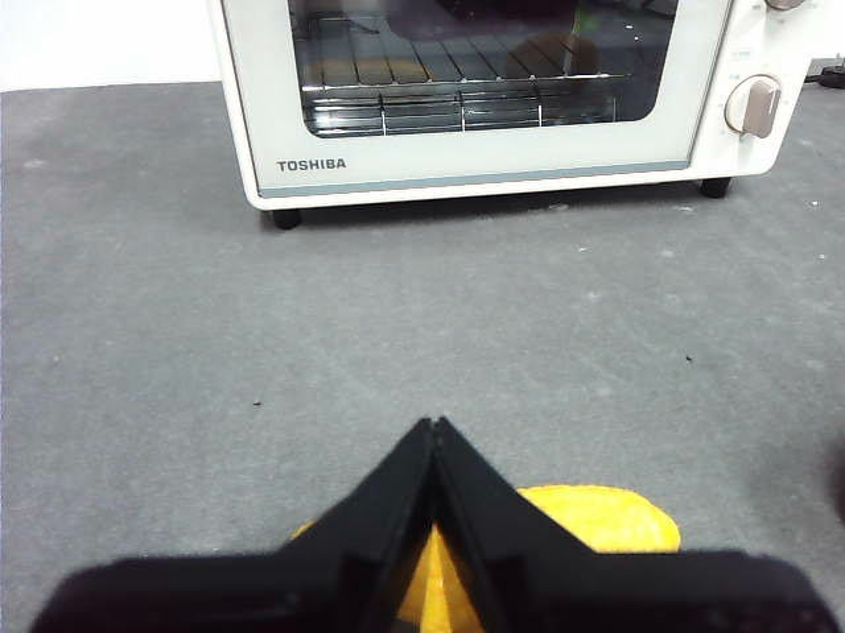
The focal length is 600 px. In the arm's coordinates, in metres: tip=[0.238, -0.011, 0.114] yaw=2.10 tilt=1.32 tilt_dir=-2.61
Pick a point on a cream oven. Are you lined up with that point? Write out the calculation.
Cream oven: at (362, 102)
Spot straight below the gripper: below the image
Offset right in the image ≈ -0.044 m
Offset up in the image ≈ 0.284 m
Image right, in the arm's axes = (cos(yaw), sin(yaw)) = (cos(2.10), sin(2.10)) = (-0.505, 0.863)
Image up, in the arm's axes = (-sin(yaw), cos(yaw)) = (-0.863, -0.505)
Move = offset right * image right + offset up * image up = -0.044 * (-0.505, 0.863) + 0.284 * (-0.863, -0.505) = (-0.223, -0.181) m
New position = tip + move = (0.238, -0.011) + (-0.223, -0.181) = (0.015, -0.192) m
Distance to move = sqrt((-0.223)^2 + (-0.181)^2) = 0.287 m
Lined up (within 0.02 m)? 0.287 >= 0.02, so no
